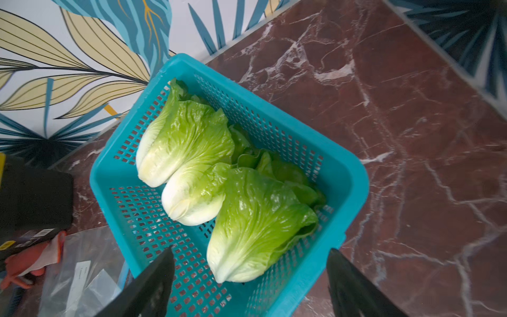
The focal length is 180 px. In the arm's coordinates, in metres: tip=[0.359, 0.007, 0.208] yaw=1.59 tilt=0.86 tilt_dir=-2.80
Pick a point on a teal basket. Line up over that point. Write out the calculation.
Teal basket: at (145, 232)
Spot straight below the gripper: (285, 241)
Offset right in the image: about -0.219 m
Offset up in the image: about 0.001 m
Image right, in the arm's axes = (cos(yaw), sin(yaw)) = (cos(1.59), sin(1.59)) = (-0.019, 1.000)
Image up, in the arm's axes = (-sin(yaw), cos(yaw)) = (-1.000, -0.019)
Move = offset right * image right + offset up * image up = -0.219 * (-0.019, 1.000) + 0.001 * (-1.000, -0.019) = (0.003, -0.219) m
Goal = tip + move = (0.359, 0.007) + (0.003, -0.219) = (0.362, -0.212) m
Distance to move = sqrt(0.003^2 + (-0.219)^2) = 0.219 m
Already lined up (within 0.02 m)? 0.219 >= 0.02, so no
